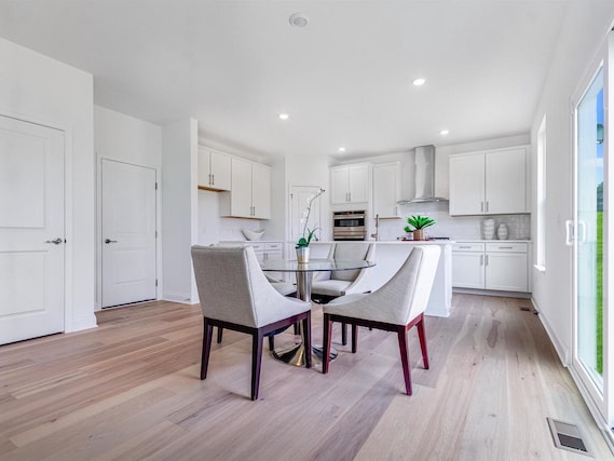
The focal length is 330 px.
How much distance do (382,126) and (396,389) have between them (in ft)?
12.7

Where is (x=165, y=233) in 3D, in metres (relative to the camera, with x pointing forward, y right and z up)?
(4.61, -2.02, -0.05)

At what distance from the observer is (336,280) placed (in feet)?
10.4

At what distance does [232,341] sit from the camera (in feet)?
9.37

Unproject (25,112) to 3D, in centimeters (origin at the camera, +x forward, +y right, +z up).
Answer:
(281, -247, 103)

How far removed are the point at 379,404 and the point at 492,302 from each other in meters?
3.54

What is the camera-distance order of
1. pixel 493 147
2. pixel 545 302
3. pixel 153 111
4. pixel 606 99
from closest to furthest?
pixel 606 99 → pixel 545 302 → pixel 153 111 → pixel 493 147

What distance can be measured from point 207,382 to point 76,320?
196 cm

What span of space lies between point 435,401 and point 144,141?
455 cm

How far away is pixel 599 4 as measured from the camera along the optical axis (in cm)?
167

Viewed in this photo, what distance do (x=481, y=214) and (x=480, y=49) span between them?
308cm

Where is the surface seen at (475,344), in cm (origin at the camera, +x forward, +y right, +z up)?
(277, 141, -96)

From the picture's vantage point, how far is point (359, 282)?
2.94m

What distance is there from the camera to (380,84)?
3.49 metres

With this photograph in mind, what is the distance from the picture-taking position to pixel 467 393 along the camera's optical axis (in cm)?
191

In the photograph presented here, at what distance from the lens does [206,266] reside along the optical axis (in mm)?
1919

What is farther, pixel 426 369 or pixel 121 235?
pixel 121 235

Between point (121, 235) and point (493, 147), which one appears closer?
point (121, 235)

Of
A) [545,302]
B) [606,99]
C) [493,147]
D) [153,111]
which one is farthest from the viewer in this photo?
[493,147]

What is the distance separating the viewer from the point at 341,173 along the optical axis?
650cm

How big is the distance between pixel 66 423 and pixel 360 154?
235 inches

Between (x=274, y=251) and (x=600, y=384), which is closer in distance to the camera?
(x=600, y=384)

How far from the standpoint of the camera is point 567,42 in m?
2.39
